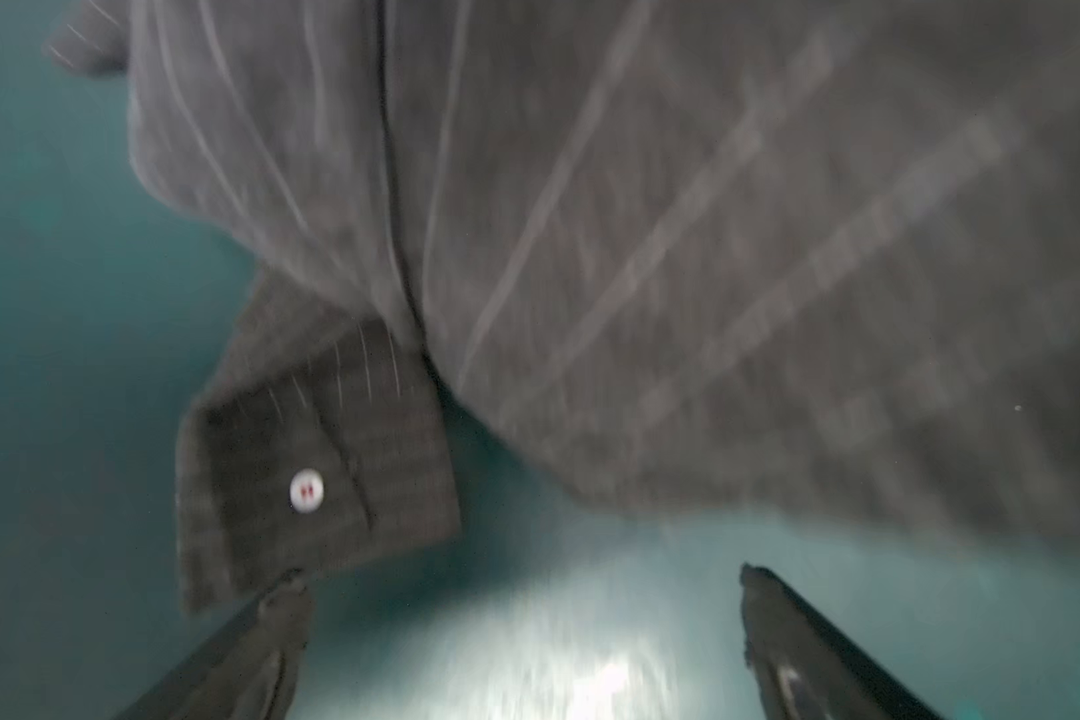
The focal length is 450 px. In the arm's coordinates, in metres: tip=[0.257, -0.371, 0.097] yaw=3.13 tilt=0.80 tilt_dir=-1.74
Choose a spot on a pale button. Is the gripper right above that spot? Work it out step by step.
Pale button: at (306, 483)
Going straight down, the gripper lands at: (485, 564)
Offset right in the image ≈ -0.069 m
Offset up in the image ≈ 0.028 m
Image right, in the arm's axes = (cos(yaw), sin(yaw)) = (cos(3.13), sin(3.13)) = (-1.000, 0.012)
Image up, in the arm's axes = (-sin(yaw), cos(yaw)) = (-0.012, -1.000)
Move = offset right * image right + offset up * image up = -0.069 * (-1.000, 0.012) + 0.028 * (-0.012, -1.000) = (0.069, -0.029) m
New position = tip + move = (0.257, -0.371) + (0.069, -0.029) = (0.326, -0.400) m
Distance to move = sqrt(0.069^2 + (-0.029)^2) = 0.075 m
Lined up (within 0.02 m)? 0.075 >= 0.02, so no
